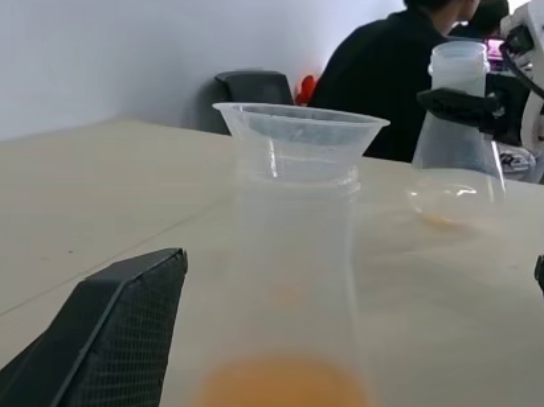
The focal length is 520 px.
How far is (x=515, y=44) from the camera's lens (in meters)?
0.390

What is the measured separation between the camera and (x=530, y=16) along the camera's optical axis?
1.231ft

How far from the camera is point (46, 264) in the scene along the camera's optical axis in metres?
0.401

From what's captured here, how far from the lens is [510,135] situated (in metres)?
0.406

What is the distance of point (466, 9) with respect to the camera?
3.212 ft

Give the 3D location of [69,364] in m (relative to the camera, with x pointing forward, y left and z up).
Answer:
(0.062, 0.024, -0.019)

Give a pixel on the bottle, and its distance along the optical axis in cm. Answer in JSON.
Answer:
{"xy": [455, 169], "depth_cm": 46.4}

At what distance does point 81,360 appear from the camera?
0.062 meters

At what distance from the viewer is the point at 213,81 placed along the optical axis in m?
1.008

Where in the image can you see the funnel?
(299, 128)

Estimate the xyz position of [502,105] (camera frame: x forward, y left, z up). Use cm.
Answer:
(40.0, -18.2, 7.8)

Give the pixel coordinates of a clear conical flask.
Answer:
(283, 315)

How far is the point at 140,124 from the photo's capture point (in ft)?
2.961
